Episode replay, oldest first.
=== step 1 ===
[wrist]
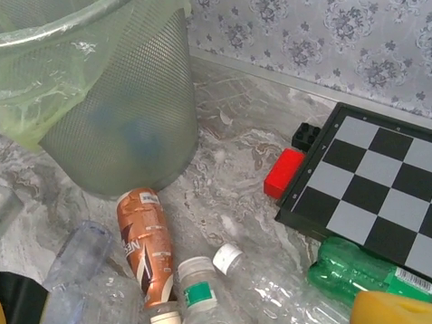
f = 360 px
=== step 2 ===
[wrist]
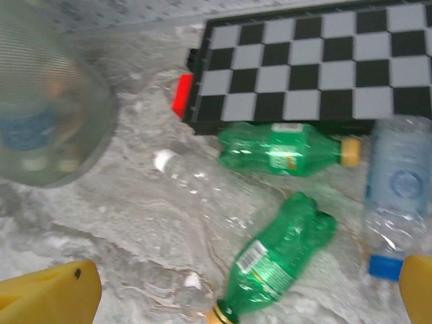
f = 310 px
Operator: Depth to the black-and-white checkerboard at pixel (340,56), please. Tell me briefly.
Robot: I'd estimate 0.376 meters.
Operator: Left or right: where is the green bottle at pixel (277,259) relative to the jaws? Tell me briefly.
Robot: For the green bottle at pixel (277,259), it's right.
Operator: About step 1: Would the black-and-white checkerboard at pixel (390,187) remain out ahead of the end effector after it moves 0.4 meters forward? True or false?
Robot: False
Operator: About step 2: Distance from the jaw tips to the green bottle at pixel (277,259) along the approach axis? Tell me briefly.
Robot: I'd say 0.149 meters.
